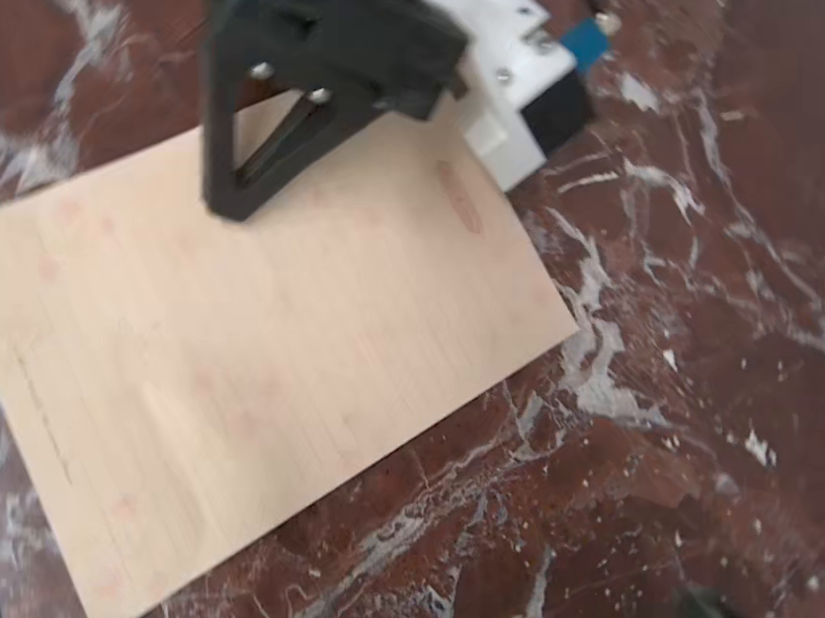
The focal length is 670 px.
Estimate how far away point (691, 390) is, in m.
0.29
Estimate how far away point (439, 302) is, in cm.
27.3
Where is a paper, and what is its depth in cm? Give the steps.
Position in the image: (211, 360)
Endpoints: (15, 437), (524, 231)
Size in pixels = √((524 − 15)² + (437 − 231)²) = 549 px
Actual size ≈ 21.1 cm
Distance from the camera = focal length × actual size ÷ size in pixels = 670 × 21.1 ÷ 549 = 25.8 cm
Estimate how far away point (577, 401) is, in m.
0.27
